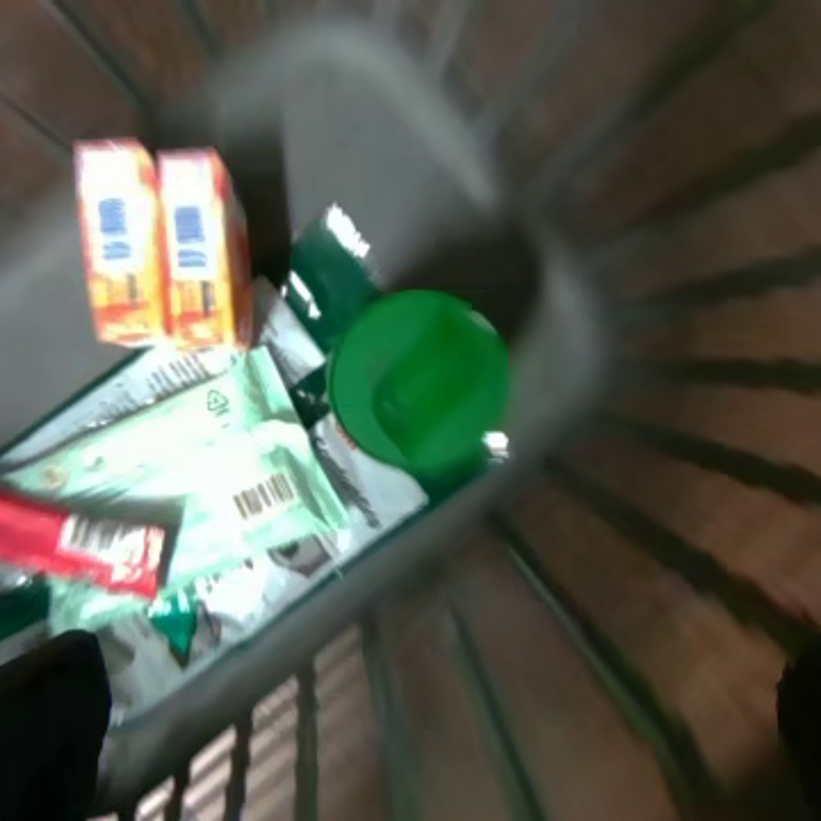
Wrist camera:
(1) the green lid less than 0.09 m from the end effector fingertips
Solution: No.
(2) how much do we shift the wrist sideways to center the fingers on the barcode at (265,498)
I need it in m.
Solution: Left by 0.078 m.
(3) Moving forward 0.5 m along where it's aimed, does the hand stay short of the barcode at (265,498)?
Solution: No.
